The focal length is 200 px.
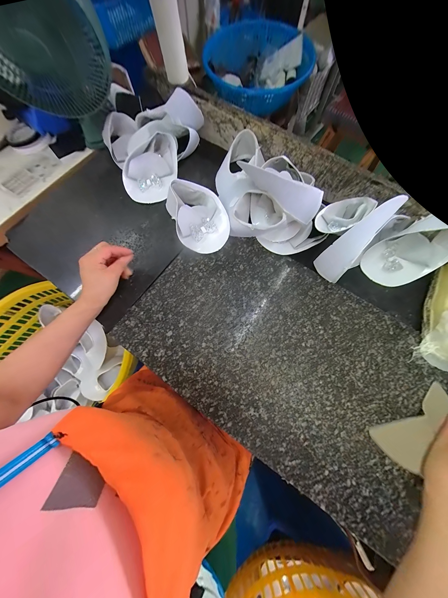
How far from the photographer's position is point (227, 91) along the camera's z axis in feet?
2.779

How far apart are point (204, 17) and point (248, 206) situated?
150.9 cm

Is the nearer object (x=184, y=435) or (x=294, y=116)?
(x=184, y=435)

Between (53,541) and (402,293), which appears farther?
(402,293)

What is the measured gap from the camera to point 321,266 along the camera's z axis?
0.389 metres

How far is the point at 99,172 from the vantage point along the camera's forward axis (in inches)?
22.89

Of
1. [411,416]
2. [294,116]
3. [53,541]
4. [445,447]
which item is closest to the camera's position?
[53,541]

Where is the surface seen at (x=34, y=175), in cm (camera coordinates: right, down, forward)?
(-51.3, -33.5, 53.4)

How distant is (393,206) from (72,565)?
20.33 inches

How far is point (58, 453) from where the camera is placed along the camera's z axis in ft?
0.597

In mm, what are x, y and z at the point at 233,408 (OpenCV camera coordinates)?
(17, 189, 340)

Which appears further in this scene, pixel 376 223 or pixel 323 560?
pixel 323 560

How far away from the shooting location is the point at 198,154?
516 millimetres

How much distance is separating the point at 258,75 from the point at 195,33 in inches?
22.48

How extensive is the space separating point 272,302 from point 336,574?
59.3cm

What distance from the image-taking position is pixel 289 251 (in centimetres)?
42.5

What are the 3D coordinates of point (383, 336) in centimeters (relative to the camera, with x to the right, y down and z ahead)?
(30.2, 7.1, 37.3)

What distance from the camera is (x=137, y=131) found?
48.7 cm

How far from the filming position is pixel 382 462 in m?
0.315

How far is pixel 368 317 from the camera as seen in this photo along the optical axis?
384 mm

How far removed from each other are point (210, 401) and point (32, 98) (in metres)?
0.691

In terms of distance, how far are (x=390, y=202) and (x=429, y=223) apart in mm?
126

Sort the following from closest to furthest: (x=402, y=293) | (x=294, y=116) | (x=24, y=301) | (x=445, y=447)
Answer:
1. (x=445, y=447)
2. (x=402, y=293)
3. (x=24, y=301)
4. (x=294, y=116)
